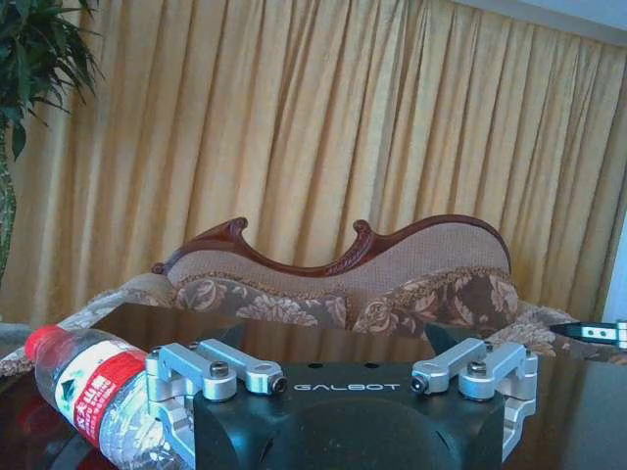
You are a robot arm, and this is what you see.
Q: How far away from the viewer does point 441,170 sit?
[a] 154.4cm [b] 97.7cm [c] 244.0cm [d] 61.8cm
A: c
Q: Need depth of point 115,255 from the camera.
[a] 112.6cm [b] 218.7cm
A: b
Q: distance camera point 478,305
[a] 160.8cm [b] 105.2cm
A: a
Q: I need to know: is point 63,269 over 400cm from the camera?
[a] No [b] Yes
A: a
